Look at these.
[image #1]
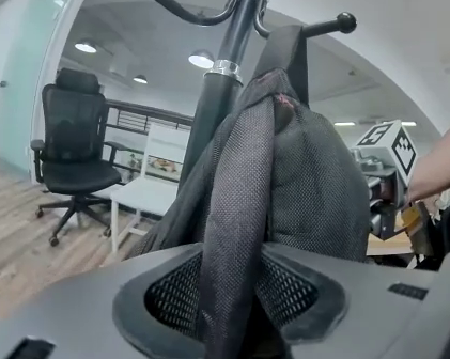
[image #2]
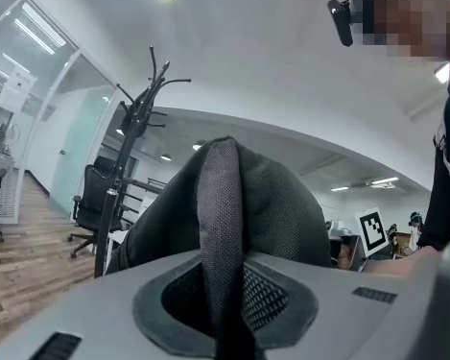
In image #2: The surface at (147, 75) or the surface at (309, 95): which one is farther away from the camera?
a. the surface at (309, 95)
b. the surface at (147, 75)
b
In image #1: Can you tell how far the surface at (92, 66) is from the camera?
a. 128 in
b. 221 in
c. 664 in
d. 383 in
a
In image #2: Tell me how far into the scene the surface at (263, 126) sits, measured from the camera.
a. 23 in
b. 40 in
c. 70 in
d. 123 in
c
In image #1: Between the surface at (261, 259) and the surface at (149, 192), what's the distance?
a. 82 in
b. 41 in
b
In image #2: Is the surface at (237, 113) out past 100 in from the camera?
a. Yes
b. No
b
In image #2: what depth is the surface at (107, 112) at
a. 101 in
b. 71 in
b
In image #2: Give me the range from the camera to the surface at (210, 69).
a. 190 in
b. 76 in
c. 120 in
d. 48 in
b
